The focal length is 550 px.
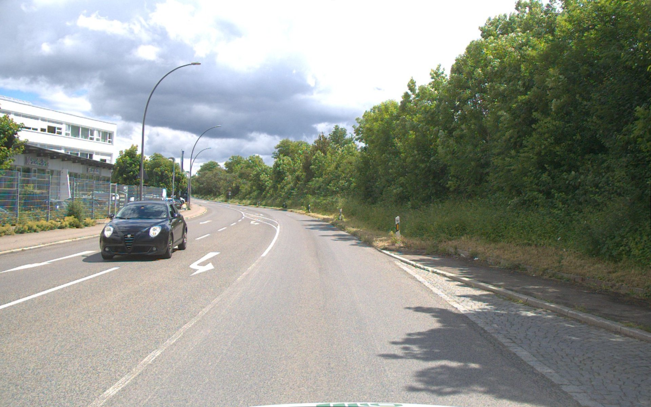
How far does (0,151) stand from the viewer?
21.3 m

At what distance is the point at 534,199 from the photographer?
16574mm

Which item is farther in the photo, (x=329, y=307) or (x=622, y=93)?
(x=622, y=93)

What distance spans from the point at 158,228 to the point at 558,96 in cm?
1109

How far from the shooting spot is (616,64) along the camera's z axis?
12903mm

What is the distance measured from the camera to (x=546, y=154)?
1624 cm

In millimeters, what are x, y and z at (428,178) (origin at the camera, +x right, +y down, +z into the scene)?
(4573, -953, 25618)

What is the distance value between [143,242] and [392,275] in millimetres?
6293

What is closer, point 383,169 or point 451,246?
point 451,246

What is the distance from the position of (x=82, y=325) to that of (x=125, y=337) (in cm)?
88

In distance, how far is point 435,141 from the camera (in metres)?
26.9

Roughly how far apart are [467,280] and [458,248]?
6250 mm

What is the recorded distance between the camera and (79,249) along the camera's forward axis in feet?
54.1

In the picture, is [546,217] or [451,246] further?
[451,246]

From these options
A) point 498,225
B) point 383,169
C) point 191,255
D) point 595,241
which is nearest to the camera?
point 595,241

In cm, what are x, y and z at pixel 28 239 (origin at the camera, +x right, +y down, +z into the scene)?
(-1022, 126, 1848)

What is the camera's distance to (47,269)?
462 inches

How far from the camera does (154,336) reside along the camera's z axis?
20.2 ft

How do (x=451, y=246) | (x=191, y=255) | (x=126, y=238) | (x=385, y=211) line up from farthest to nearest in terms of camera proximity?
(x=385, y=211), (x=451, y=246), (x=191, y=255), (x=126, y=238)

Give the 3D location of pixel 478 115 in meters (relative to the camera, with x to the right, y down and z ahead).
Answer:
(5.76, -3.15, 21.39)

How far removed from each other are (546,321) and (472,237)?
10.7 metres

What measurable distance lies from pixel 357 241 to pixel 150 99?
67.9 ft

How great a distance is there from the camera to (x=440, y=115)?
2312 centimetres
